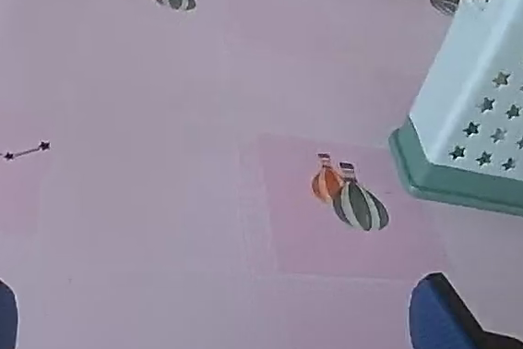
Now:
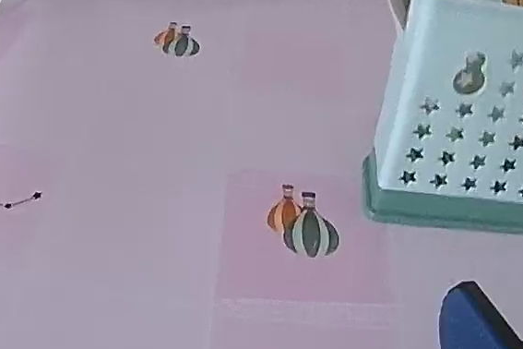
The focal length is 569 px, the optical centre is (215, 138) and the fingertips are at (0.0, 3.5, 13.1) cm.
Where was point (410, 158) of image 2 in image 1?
[466, 132]
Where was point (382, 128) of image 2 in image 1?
[430, 101]
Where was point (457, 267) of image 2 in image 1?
[496, 247]
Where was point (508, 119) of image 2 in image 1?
out of view
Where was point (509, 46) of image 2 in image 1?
out of view
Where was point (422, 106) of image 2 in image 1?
[494, 79]
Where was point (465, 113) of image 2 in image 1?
out of view
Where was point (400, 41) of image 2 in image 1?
[473, 12]
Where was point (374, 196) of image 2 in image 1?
[414, 170]
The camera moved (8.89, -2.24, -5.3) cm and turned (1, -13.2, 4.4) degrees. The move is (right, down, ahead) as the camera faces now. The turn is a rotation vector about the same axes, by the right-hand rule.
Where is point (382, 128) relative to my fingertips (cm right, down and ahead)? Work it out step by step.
Same point in image 1: (430, 101)
Lens distortion: noticeable, but triangulation still works here
With the camera's turn undone = (430, 101) rotated by (-1, 13.2, -4.4) degrees = (593, 83)
Disparity in x = 593 - 382 = 211 px
Pixels from centre = 593 - 215 = 378 px
Depth = (focal length × move right - pixels from centre × move ahead) / disparity = (569 × 8.89 - 378 × (-5.3)) / 211 = (5058.41 - (-2003.4)) / 211 = 7061.81 / 211 = 33.5 cm
Right of the camera ≈ 10.1 cm
Down from the camera ≈ -0.6 cm
Offset = (right, down, depth) - fingertips = (10.1, -0.6, 33.5) - (0.0, 3.5, 13.1) = (10.1, -4.1, 20.4) cm
Between the fingers? no
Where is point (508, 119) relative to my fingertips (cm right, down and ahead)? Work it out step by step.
Same point in image 1: out of view, so can't triangulate
Depth ≈ 27.3 cm
Right of the camera ≈ 15.5 cm
Down from the camera ≈ -1.0 cm
Offset = (right, down, depth) - fingertips = (15.5, -1.0, 27.3) - (0.0, 3.5, 13.1) = (15.5, -4.5, 14.2) cm
Between the fingers? no
